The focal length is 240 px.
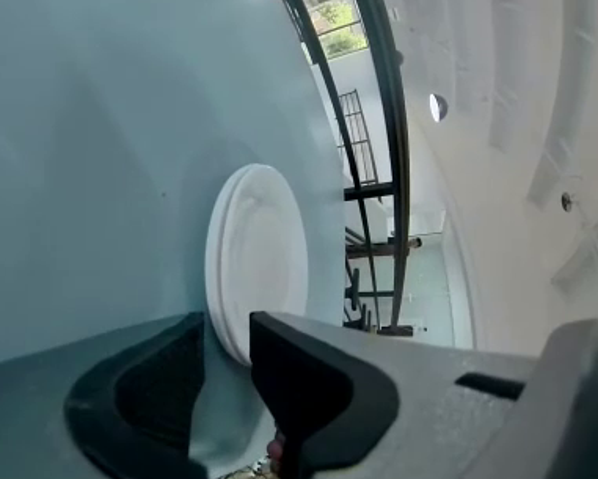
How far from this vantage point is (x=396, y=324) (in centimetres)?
309.1

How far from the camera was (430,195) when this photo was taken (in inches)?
188.96

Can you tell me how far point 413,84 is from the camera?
20.266ft

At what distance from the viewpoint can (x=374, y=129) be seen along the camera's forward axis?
246.74 inches

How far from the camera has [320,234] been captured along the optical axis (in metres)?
0.455

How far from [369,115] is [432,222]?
11.361 ft

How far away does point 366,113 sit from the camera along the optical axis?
6690 mm

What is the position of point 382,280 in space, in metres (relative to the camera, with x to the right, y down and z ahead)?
(2.043, 1.012, 6.044)

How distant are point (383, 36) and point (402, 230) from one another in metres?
1.014

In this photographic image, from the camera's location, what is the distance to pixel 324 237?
47.5 centimetres

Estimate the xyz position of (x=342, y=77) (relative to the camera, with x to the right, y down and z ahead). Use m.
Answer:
(1.755, -5.295, 7.073)

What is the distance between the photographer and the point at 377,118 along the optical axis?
641.0 cm

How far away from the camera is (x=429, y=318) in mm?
5377

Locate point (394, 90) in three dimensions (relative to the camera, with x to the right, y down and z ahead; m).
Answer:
(0.355, -0.487, 0.729)
